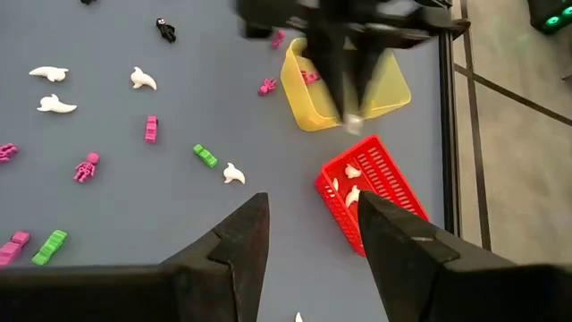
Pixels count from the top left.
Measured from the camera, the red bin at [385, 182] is forty-four centimetres away.
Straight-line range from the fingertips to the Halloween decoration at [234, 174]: twenty-eight centimetres.
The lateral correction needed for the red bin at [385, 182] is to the right.
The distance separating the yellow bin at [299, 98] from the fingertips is thirty-two centimetres.
